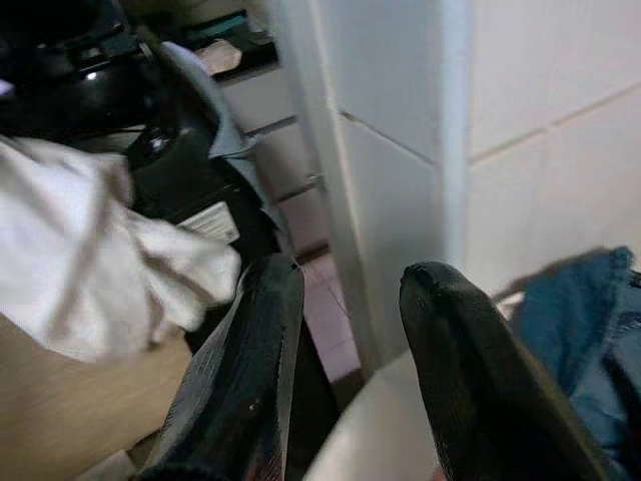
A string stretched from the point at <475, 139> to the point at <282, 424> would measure 170 mm.
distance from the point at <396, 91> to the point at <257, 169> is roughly 246 mm
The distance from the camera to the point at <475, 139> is 194 mm.
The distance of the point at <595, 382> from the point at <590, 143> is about 133 mm.
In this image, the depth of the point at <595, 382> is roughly 221 mm.
